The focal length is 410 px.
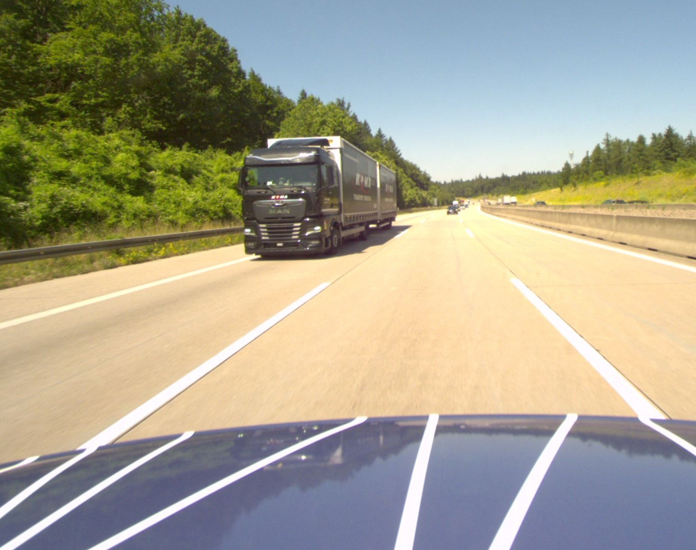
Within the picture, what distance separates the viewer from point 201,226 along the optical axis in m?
23.8

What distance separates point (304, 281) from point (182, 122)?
39.2 metres

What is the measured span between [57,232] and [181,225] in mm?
6140

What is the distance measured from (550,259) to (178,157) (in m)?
23.9

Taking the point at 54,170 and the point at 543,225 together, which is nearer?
the point at 54,170

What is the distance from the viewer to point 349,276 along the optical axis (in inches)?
398

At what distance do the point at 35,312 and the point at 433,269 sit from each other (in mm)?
7703

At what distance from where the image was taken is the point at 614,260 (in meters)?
10.2

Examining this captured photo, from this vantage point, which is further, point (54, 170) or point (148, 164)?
point (148, 164)

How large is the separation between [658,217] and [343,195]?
37.2 ft

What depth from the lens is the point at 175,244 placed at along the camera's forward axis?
1661 cm

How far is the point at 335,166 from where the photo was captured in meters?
14.2

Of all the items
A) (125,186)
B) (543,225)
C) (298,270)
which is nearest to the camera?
(298,270)

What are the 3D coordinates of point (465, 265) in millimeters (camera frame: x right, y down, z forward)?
(3212, -239, 10741)

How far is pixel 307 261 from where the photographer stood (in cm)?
1344

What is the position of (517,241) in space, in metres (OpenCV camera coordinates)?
(7.08, -1.29, 16.01)

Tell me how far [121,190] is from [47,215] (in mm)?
6239

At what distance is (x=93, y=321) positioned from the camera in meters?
7.53

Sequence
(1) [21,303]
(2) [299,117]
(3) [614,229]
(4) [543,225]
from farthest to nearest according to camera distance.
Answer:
(2) [299,117] > (4) [543,225] > (3) [614,229] > (1) [21,303]

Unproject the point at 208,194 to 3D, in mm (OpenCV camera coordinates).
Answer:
(-7713, -4781, 25421)

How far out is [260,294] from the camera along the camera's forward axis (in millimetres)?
8603

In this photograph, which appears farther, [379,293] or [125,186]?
[125,186]

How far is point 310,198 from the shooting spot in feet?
40.4
